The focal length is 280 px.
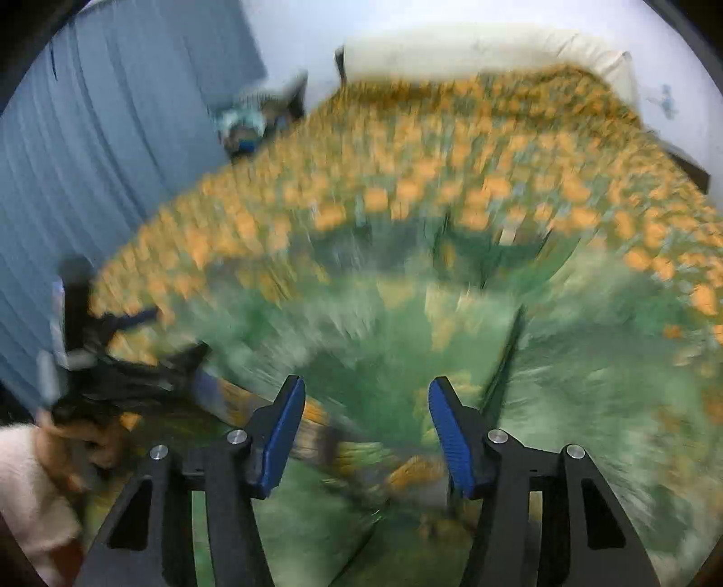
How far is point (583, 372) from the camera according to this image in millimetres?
151

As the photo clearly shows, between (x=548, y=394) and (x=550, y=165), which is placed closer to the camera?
(x=548, y=394)

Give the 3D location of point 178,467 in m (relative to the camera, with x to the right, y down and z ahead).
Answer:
(-0.056, 0.047, 0.061)

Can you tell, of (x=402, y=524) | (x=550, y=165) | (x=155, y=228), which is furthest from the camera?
(x=155, y=228)

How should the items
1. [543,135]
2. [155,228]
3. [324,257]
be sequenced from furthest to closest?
[155,228], [543,135], [324,257]

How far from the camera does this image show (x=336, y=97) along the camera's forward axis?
125.9 cm

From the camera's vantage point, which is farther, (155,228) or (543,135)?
(155,228)

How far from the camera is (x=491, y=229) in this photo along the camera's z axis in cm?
31.2

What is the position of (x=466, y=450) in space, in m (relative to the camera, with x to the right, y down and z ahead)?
(0.031, 0.042, 0.073)

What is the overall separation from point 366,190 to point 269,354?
0.352m

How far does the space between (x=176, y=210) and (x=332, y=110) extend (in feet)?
3.344

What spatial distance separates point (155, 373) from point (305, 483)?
144 mm

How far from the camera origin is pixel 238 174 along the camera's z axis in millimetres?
873

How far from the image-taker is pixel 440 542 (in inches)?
4.39

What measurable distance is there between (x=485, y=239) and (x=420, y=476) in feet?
0.768

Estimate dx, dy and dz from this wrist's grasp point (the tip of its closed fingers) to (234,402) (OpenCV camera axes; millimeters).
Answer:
(-99, 33, 59)

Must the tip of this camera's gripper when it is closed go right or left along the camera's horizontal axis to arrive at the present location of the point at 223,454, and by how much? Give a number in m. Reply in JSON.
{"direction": "left", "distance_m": 0.041}

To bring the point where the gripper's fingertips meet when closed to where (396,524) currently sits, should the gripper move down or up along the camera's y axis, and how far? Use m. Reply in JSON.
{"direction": "down", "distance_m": 0.087}

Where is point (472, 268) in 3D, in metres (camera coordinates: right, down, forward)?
(0.100, -0.039, 0.242)

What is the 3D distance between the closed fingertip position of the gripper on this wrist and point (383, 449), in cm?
6.1

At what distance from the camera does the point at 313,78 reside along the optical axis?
154.4cm

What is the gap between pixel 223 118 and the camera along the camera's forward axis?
1394mm

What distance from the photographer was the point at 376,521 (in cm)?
13.1

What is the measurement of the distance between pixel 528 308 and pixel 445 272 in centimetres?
8.3

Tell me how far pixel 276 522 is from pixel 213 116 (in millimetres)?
2155

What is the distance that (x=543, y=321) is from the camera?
0.623ft

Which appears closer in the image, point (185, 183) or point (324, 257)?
point (324, 257)
